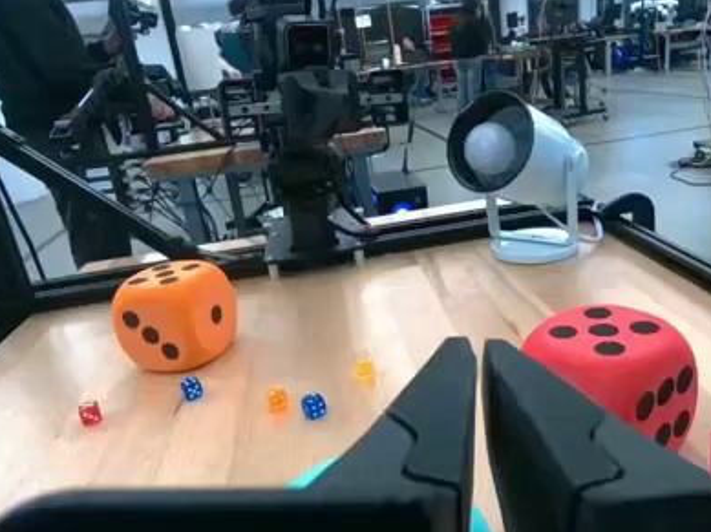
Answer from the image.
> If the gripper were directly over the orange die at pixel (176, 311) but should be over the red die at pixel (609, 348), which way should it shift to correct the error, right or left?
Right
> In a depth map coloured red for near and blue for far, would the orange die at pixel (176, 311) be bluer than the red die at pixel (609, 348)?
Yes
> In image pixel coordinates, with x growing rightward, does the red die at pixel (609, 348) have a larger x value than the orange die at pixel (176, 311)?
Yes
